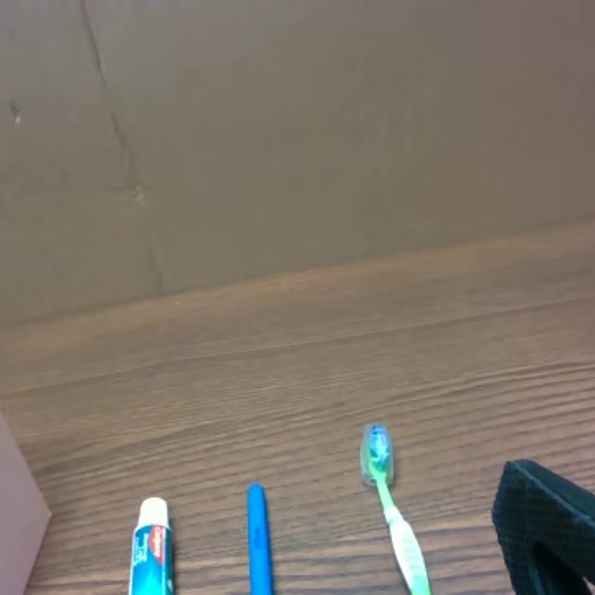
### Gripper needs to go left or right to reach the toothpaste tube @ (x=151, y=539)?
Left.

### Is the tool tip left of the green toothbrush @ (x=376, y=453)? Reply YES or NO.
YES.

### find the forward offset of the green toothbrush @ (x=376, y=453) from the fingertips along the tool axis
Approx. 0.184 m.

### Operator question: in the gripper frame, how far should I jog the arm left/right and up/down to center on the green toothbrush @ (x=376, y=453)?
Right 0.085 m, down 0.151 m.

